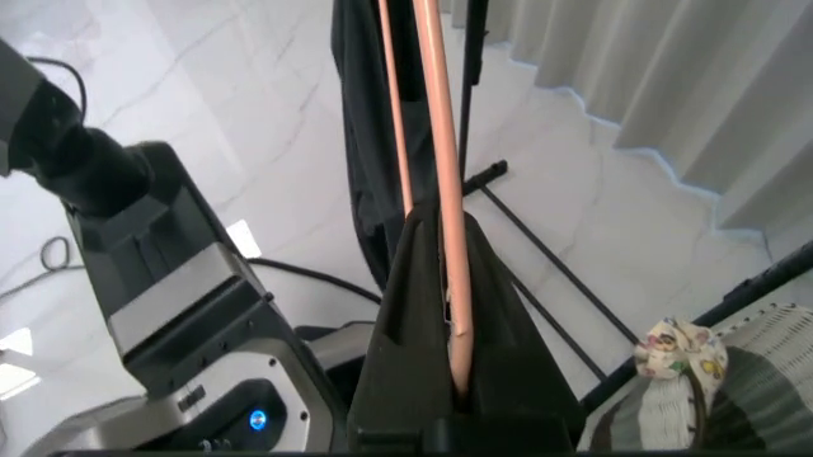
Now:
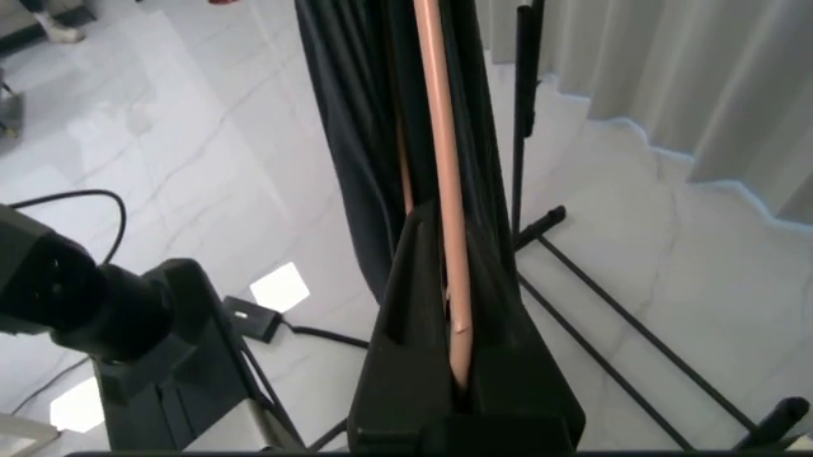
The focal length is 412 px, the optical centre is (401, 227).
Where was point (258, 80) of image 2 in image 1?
[216, 23]
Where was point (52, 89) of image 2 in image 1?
out of view
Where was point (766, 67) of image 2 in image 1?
[681, 45]
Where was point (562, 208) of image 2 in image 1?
[504, 163]
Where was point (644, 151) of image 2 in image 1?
[581, 118]
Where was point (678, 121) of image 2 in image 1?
[611, 92]
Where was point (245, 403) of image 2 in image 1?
[215, 245]
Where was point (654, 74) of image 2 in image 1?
[593, 47]
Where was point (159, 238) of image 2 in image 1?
hidden
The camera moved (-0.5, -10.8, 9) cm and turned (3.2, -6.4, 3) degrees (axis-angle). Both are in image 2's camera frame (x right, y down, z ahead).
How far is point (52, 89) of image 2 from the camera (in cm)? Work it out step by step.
Match in image 1: out of view, so can't triangulate
Depth ≈ 251.1 cm
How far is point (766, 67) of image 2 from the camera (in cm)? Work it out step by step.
Match in image 1: (681, 45)
Lens distortion: too large to triangulate
Depth ≈ 99.3 cm
